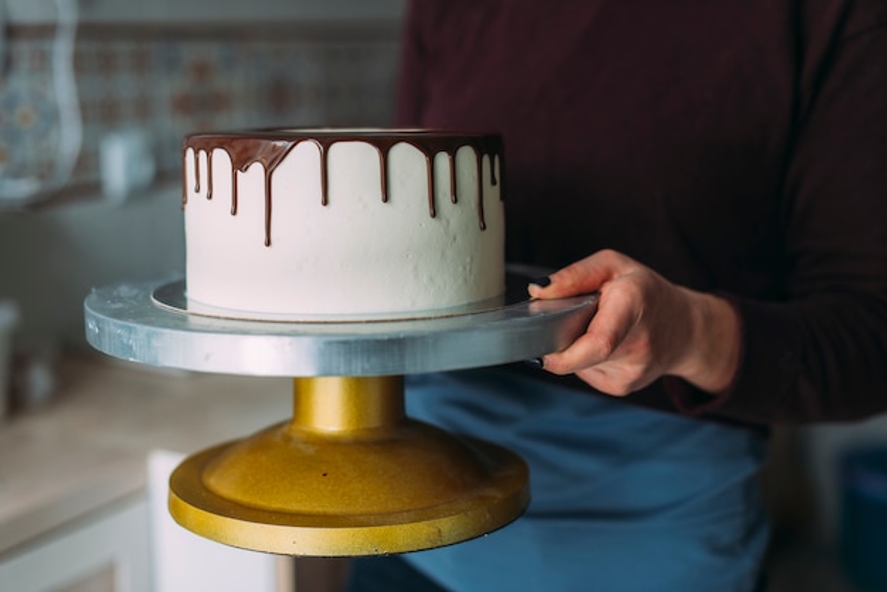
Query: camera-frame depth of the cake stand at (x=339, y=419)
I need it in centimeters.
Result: about 112.3 centimeters
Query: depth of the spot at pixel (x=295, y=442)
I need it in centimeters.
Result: about 112.3 centimeters
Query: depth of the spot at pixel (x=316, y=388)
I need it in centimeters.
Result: about 112.3 centimeters
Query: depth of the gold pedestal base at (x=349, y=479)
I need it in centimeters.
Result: about 107.7 centimeters
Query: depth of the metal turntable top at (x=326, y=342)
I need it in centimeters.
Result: about 97.4 centimeters
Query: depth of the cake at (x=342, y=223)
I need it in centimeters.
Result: about 105.9 centimeters
